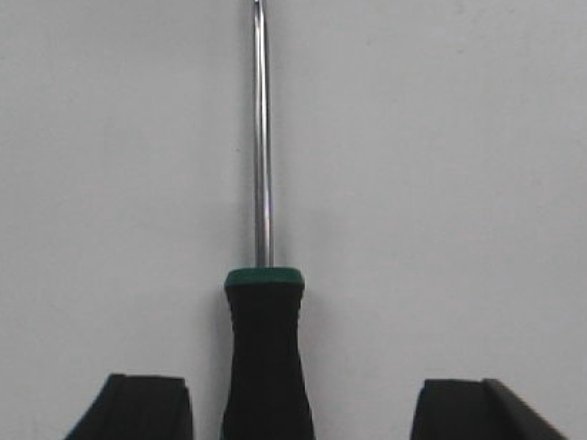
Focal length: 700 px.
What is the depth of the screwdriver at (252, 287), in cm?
21.8
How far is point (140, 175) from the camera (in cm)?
24.0
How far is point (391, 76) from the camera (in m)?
0.251
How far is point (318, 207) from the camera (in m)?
0.245
